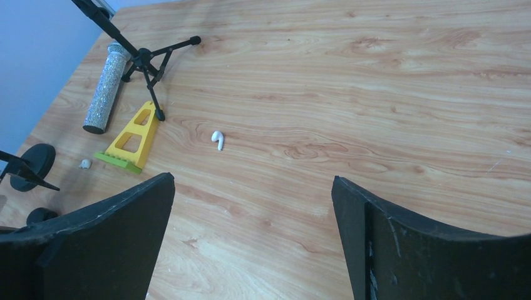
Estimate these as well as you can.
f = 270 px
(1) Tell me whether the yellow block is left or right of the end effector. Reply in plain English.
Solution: To reach the yellow block, the hand has to go left.
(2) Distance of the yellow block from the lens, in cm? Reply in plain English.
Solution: The image puts the yellow block at a depth of 47.4 cm.
